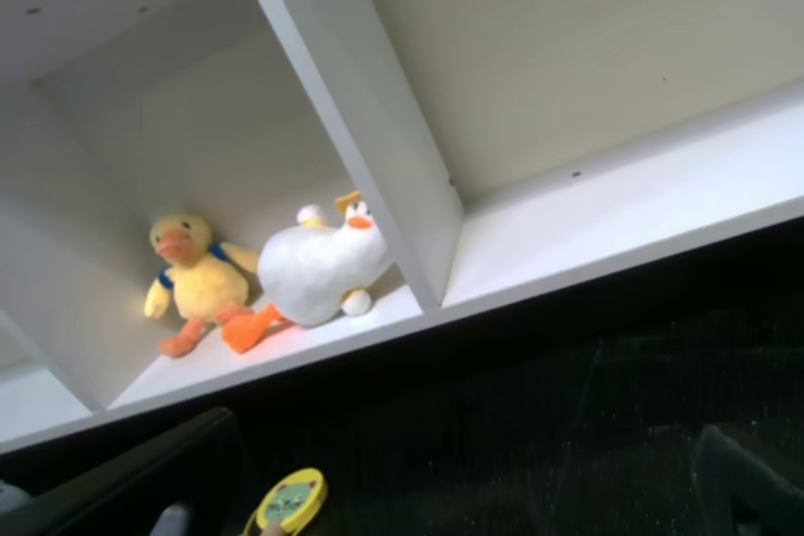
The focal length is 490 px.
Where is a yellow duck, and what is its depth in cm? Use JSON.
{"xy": [203, 282], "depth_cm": 45.6}
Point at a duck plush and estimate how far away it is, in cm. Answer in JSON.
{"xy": [322, 262], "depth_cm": 35.3}
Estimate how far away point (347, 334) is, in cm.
35.2
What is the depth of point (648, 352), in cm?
34.9
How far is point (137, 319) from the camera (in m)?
0.459
